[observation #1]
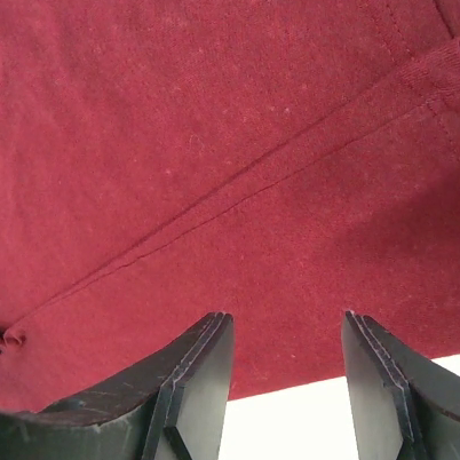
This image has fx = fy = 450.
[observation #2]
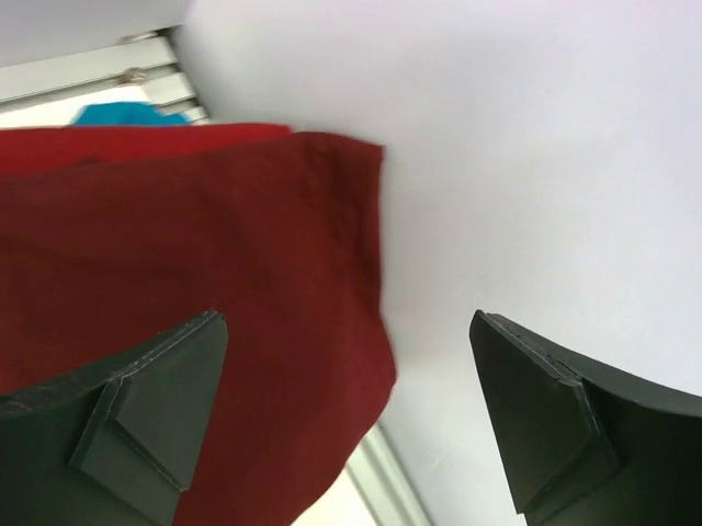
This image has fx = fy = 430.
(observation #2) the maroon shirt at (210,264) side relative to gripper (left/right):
Left.
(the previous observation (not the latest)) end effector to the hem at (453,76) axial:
5.0cm.
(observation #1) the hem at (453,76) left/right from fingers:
Right 5.4cm.
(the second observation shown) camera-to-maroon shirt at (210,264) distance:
23.7cm.
